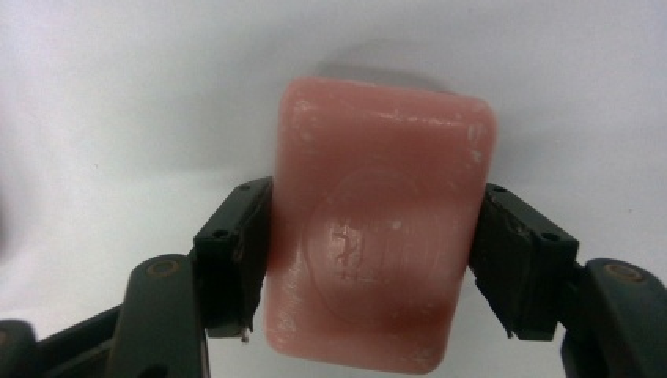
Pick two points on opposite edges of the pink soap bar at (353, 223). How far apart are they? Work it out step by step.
Physical size: about 4.5 cm
Edges: (272, 214), (471, 238)
Size in the image = sqrt((471 - 272)^2 + (238 - 214)^2) = 200 px
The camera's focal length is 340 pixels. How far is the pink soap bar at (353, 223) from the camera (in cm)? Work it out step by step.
Depth = focal length * physical size / size in the image = 340 * 4.5 / 200 = 7.7 cm
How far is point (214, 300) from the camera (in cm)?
6.8
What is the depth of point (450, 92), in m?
0.104
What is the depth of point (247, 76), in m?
0.106
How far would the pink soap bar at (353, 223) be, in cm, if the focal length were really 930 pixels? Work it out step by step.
Depth = focal length * physical size / size in the image = 930 * 4.5 / 200 = 20.9 cm
